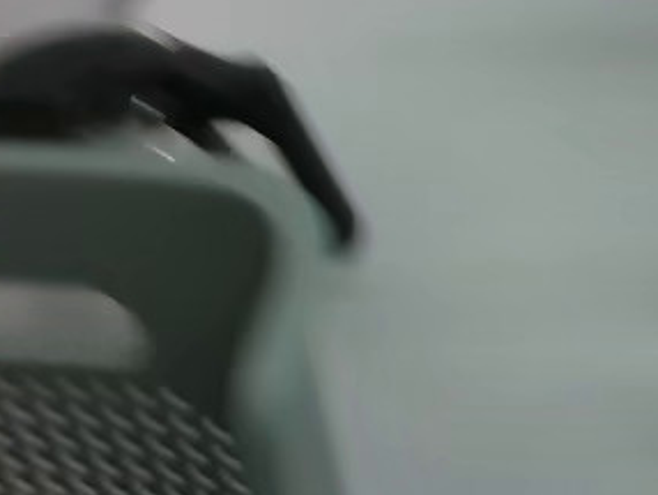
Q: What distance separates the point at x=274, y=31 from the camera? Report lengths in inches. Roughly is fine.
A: Its depth is about 30 in.
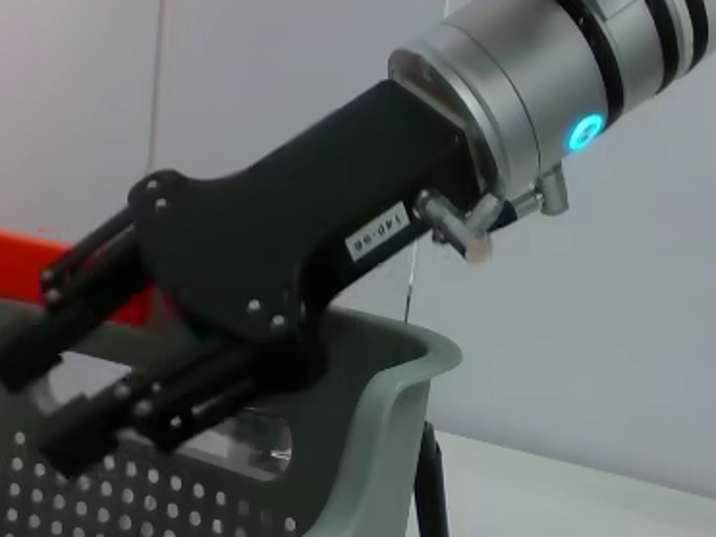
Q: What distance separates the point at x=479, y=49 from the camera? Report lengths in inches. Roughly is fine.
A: Its depth is about 14 in.
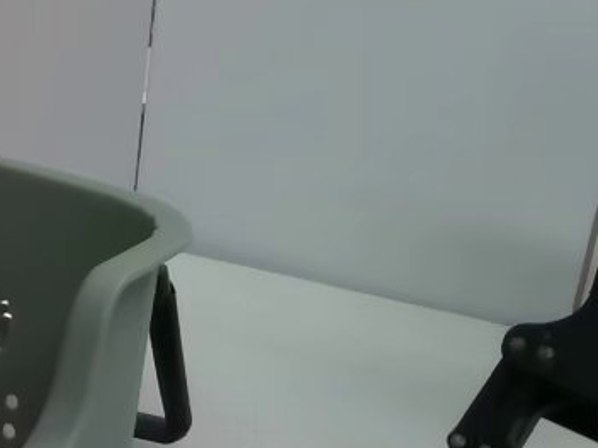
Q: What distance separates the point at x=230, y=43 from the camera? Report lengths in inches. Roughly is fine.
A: Its depth is about 34 in.
